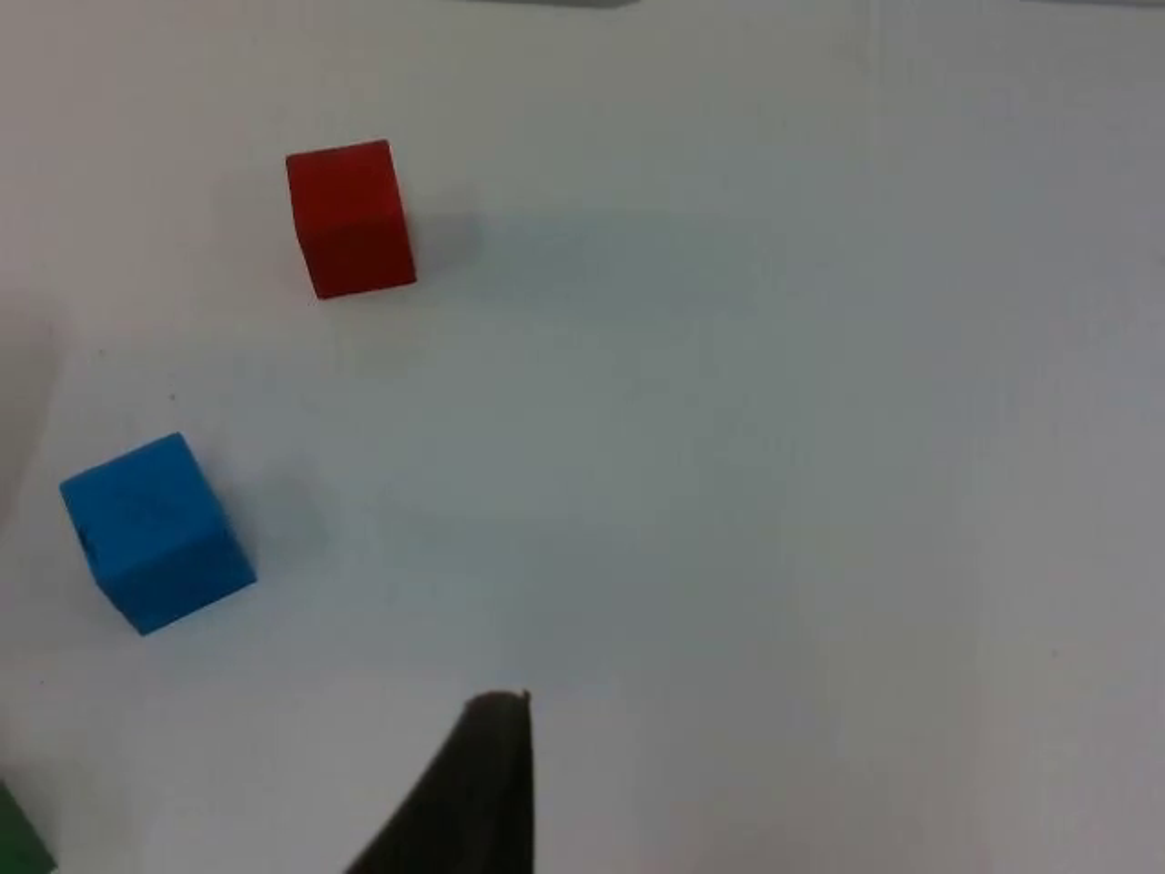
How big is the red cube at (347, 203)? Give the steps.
True span ≈ 6.5 cm
Endpoints: (337, 148), (363, 291)
Span in the image = sqrt((363 - 337)^2 + (291 - 148)^2) = 145 px
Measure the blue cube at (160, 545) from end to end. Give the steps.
True span ≈ 6.6 cm
Endpoints: (117, 459), (192, 610)
Span in the image = sqrt((192 - 117)^2 + (610 - 459)^2) = 169 px
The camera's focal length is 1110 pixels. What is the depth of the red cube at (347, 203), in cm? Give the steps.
Distance = focal length * true span / span in the image = 1110 * 6.5 / 145 = 49.8 cm
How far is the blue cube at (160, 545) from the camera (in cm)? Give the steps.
Distance = focal length * true span / span in the image = 1110 * 6.6 / 169 = 43.3 cm
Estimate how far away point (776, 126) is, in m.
0.587
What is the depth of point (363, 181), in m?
0.500
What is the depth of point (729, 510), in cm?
46.7
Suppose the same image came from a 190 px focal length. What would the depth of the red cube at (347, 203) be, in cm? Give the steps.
Distance = focal length * true span / span in the image = 190 * 6.5 / 145 = 8.5 cm
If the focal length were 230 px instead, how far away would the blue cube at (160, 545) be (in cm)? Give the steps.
Distance = focal length * true span / span in the image = 230 * 6.6 / 169 = 9.0 cm
